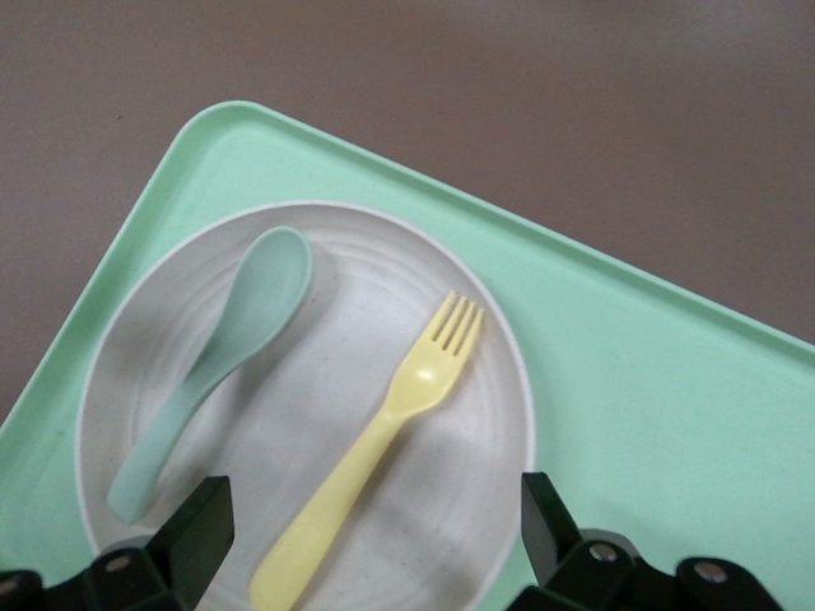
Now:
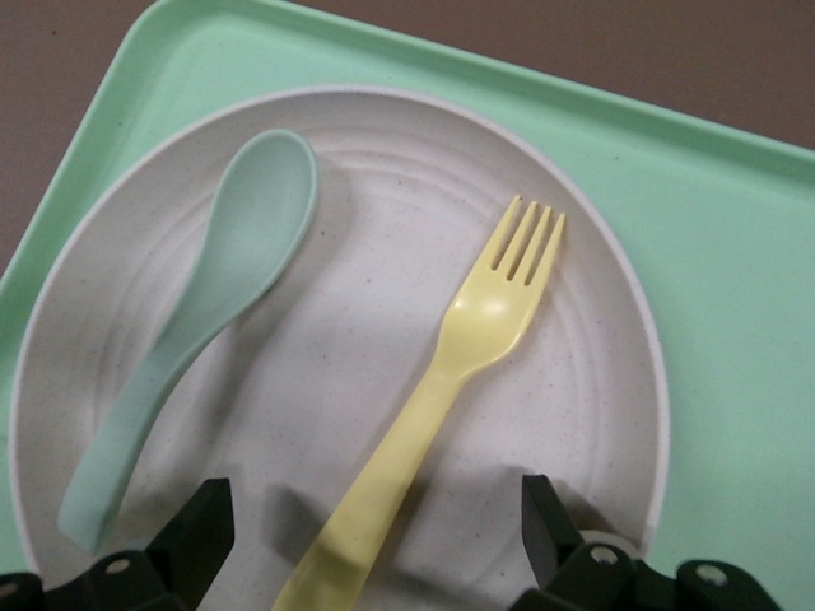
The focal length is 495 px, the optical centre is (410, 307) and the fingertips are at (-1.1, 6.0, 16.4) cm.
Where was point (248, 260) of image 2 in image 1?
[258, 317]
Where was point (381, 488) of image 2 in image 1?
[339, 492]
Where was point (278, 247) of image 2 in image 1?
[280, 310]
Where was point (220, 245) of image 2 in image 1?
[238, 303]
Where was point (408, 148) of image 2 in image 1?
[379, 245]
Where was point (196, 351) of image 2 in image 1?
[216, 384]
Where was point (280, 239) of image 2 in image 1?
[282, 304]
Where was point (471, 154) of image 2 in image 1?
[423, 257]
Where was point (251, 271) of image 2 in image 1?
[260, 325]
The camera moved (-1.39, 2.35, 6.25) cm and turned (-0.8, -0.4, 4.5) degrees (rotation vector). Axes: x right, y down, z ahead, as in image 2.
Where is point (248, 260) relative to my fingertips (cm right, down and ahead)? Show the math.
Match in image 1: (258, 317)
Lens distortion: small
With the camera's turn undone = (258, 317) rotated by (0.8, 0.4, -4.5) degrees = (263, 322)
Parallax in y = 322 - 260 = 62 px
Pixels from centre = 322 - 307 = 15 px
Depth = (focal length × move down - pixels from centre × move ahead) / parallax = (495 × 2.35 - 15 × 6.25) / 62 = (1163.25 - 93.75) / 62 = 1069.5 / 62 = 17.2 cm
Right of the camera = (x - centre x) × depth / focal length = (248 - 410) × 17.2 / 495 = -5.6 cm
Down from the camera = (y - centre y) × depth / focal length = (260 - 307) × 17.2 / 495 = -1.6 cm
From the fingertips = (right, down, depth) - fingertips = (-5.6, -1.6, 17.2) - (-1.1, 6.0, 16.4) = (-4.5, -7.6, 0.8) cm
If I closed now, would that point be between the fingertips? no
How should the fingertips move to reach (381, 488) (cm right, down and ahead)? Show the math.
Match in image 1: (339, 492)
Lens distortion: small
With the camera's turn undone = (339, 492) rotated by (0.8, 0.4, -4.5) degrees = (357, 489)
Parallax in x = 357 - 381 = -24 px
Pixels from centre = 357 - 410 = -53 px
Depth = (focal length × move right - pixels from centre × move ahead) / parallax = (495 × (-1.39) - (-53) × 6.25) / (-24) = (-688.05 - (-331.25)) / (-24) = -356.8 / (-24) = 14.9 cm
Right of the camera = (x - centre x) × depth / focal length = (381 - 410) × 14.9 / 495 = -0.9 cm
Down from the camera = (y - centre y) × depth / focal length = (488 - 307) × 14.9 / 495 = 5.4 cm
From the fingertips = (right, down, depth) - fingertips = (-0.9, 5.4, 14.9) - (-1.1, 6.0, 16.4) = (0.2, -0.6, -1.5) cm
If I closed now, would that point be between the fingertips? yes
